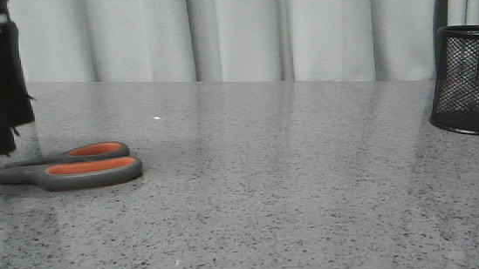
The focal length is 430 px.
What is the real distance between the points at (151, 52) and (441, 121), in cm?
47.2
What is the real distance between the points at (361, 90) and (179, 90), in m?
0.287
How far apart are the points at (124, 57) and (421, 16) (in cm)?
47.8
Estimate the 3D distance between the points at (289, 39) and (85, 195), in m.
0.491
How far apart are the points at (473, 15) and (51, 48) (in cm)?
64.1
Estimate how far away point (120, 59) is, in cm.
69.9
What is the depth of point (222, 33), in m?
0.653
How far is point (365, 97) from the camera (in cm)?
67.6
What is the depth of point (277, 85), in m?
0.685
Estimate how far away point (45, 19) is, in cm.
63.5
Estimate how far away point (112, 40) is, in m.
0.694
